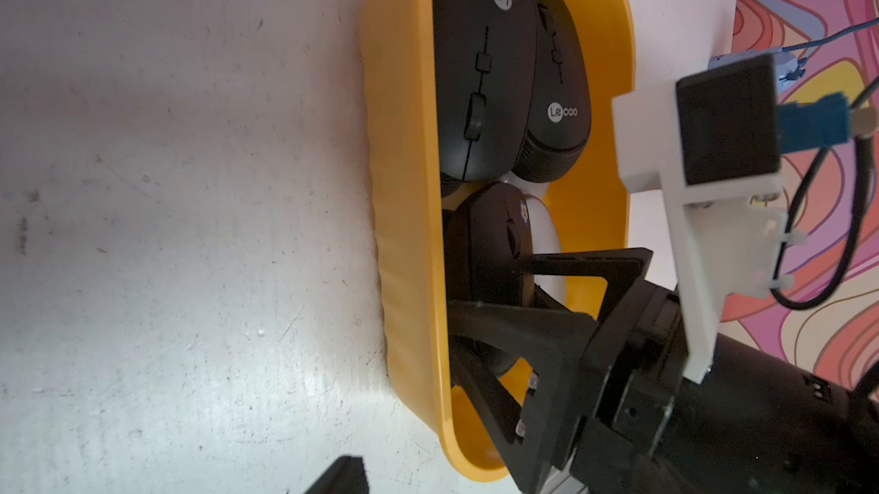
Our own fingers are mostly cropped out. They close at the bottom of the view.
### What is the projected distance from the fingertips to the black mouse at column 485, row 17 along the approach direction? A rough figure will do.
0.12 metres.

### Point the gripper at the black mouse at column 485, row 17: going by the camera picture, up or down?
Up.

